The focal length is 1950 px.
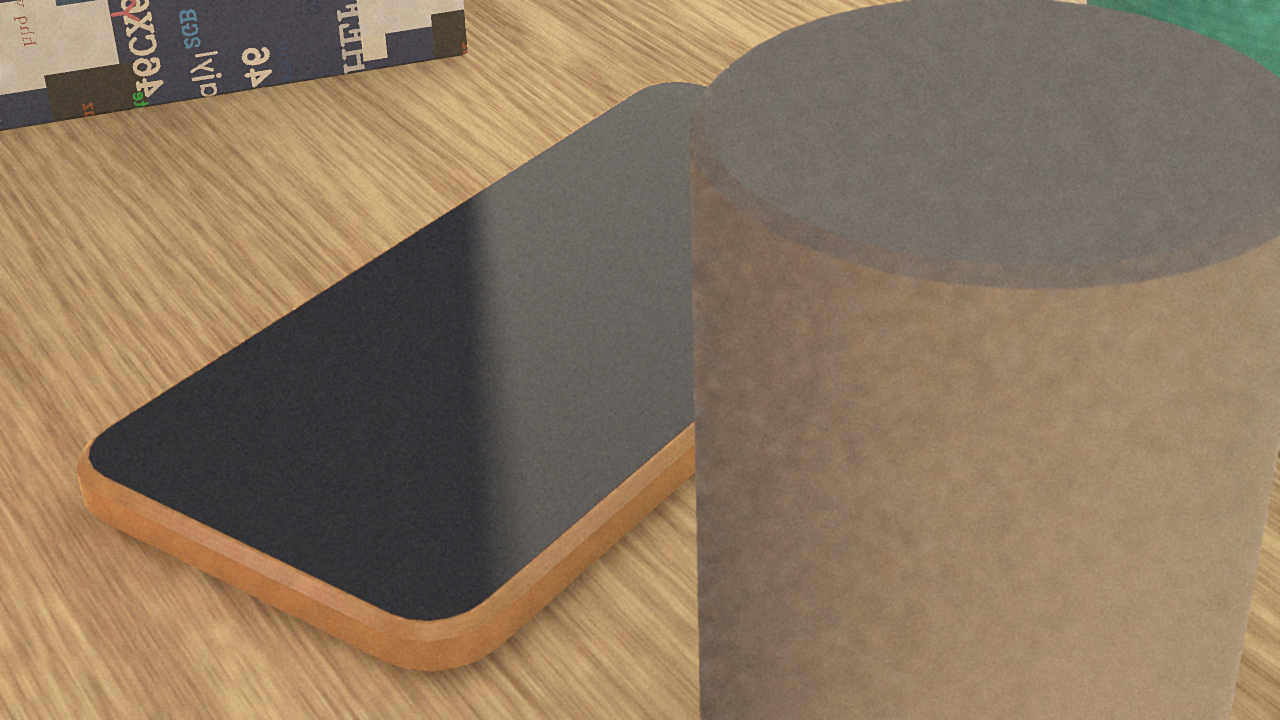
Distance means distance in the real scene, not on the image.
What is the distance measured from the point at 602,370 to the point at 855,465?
120mm

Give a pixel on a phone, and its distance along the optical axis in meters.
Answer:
(444,408), 0.285 meters

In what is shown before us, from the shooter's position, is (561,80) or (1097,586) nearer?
(1097,586)

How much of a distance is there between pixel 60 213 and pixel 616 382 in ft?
0.41

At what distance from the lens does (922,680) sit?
185mm

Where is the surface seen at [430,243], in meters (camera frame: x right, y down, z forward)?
(-0.035, -0.019, 0.326)

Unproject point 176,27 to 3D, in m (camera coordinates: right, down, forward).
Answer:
(-0.091, -0.066, 0.385)

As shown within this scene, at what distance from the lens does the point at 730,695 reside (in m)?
0.21

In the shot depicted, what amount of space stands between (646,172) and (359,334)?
0.223 ft

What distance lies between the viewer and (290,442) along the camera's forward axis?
0.28m

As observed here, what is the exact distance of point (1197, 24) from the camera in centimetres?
26.4

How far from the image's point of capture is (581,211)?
1.095 feet

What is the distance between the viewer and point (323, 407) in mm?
286

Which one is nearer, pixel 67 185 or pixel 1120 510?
pixel 1120 510

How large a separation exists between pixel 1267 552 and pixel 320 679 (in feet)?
0.42

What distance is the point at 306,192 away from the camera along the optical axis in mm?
360

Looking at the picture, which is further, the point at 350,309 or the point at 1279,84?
the point at 350,309

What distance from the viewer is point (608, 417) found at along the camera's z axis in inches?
11.09
